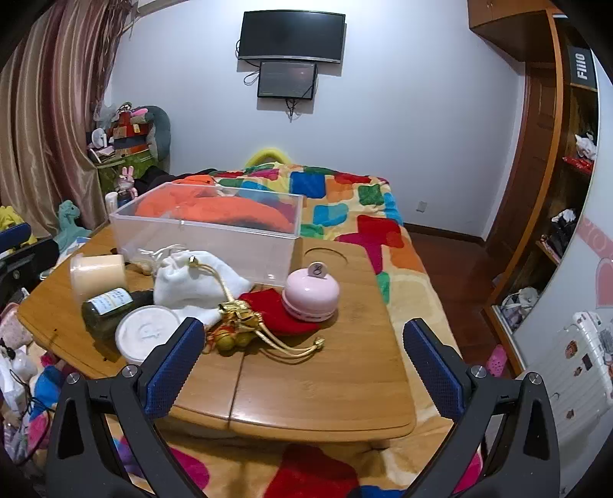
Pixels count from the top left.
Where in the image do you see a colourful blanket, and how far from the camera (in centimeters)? x=345, y=199, 82.5 cm
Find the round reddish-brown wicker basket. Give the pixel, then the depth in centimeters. round reddish-brown wicker basket not visible
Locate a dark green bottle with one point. x=108, y=306
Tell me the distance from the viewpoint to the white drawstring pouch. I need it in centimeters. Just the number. 21.4
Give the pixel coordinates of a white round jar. x=147, y=333
